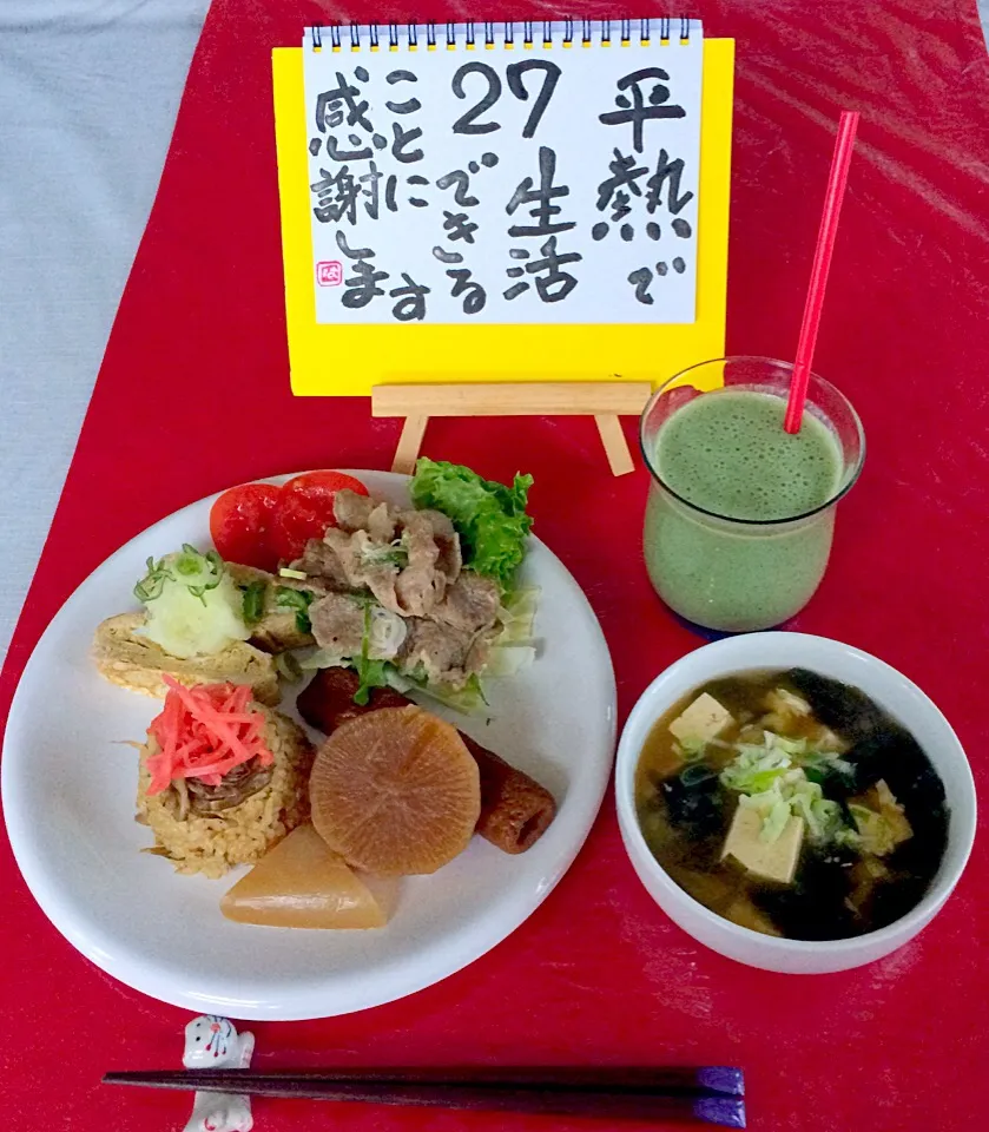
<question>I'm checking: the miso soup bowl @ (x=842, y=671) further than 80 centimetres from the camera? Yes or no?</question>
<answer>No</answer>
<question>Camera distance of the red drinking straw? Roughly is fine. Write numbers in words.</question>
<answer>Fifty-eight centimetres</answer>
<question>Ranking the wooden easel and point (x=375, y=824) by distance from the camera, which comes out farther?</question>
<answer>The wooden easel</answer>
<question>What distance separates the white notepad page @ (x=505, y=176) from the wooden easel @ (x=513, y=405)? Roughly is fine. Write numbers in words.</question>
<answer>Ten centimetres</answer>
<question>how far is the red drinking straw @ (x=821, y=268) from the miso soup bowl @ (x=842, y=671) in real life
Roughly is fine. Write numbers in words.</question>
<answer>Fourteen centimetres</answer>
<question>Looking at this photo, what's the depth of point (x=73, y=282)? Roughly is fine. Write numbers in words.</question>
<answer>Ninety-three centimetres</answer>
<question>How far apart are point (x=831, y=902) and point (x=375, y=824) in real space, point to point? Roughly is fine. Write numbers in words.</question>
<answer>Sixteen centimetres</answer>
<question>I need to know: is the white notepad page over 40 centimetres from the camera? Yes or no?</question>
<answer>Yes</answer>
